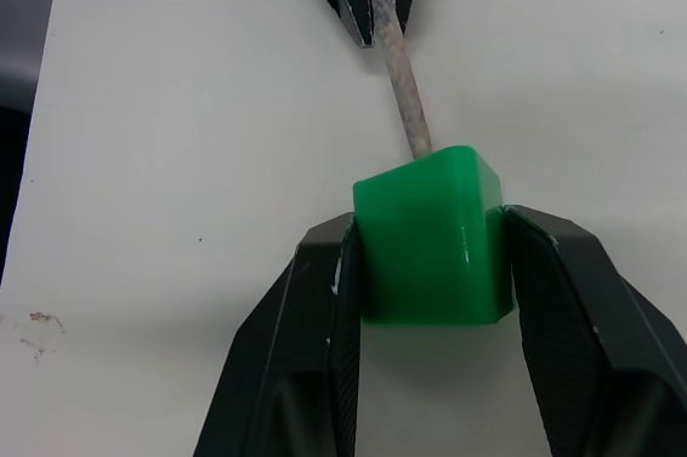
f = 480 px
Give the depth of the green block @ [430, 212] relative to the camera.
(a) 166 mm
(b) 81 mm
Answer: b
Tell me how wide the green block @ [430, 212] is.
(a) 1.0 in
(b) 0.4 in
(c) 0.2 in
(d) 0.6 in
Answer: a
